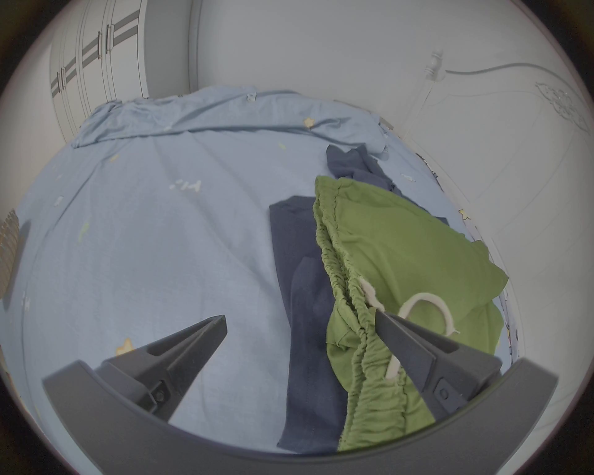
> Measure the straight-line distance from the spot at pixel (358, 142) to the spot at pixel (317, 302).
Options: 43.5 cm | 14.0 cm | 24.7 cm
43.5 cm
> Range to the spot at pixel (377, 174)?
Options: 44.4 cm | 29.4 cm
29.4 cm
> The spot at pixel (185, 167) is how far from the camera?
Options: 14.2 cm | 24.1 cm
24.1 cm
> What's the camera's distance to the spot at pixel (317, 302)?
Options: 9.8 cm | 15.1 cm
15.1 cm
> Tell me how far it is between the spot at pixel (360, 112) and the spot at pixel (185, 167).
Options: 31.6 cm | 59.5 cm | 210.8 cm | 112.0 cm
59.5 cm
